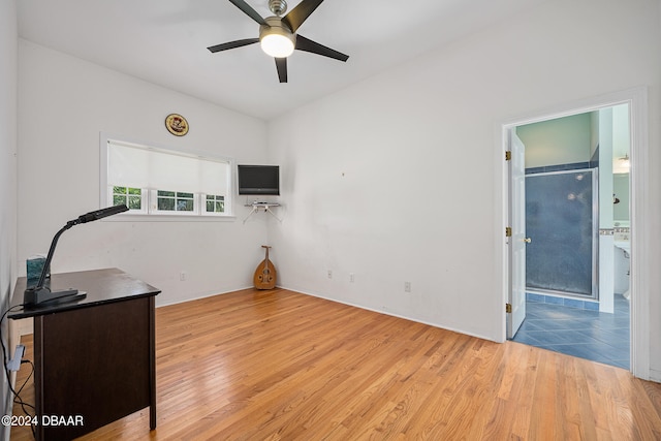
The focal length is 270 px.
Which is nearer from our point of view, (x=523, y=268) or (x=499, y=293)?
(x=499, y=293)

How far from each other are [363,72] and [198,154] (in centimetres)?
263

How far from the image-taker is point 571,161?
4.06m

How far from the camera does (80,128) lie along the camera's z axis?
3.05 m

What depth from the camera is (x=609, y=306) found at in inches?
132

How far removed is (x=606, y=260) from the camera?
3357mm

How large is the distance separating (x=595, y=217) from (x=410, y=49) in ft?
11.3

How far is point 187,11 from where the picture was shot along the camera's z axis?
2357 mm

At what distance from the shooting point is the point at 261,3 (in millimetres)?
2273

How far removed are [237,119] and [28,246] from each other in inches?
120

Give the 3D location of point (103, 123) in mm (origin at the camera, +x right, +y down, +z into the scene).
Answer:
(-2704, -1158, 3209)

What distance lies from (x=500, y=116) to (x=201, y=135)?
3890 mm

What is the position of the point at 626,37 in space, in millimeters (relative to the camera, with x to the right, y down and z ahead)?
(2191, -1354, 1992)

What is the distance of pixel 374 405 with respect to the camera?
5.53 feet

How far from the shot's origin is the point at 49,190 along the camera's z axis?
113 inches

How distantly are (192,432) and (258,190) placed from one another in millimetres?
3428

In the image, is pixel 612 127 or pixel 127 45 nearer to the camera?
pixel 127 45

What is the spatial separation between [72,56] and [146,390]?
3661 mm

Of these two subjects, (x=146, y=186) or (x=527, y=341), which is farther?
(x=146, y=186)

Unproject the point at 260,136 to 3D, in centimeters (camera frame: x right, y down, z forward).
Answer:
(-126, -151, 487)

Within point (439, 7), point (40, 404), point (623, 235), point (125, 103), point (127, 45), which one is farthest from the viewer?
point (623, 235)

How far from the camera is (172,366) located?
2129mm

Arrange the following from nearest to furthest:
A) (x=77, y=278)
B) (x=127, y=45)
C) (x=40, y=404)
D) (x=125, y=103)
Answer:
(x=40, y=404) → (x=77, y=278) → (x=127, y=45) → (x=125, y=103)
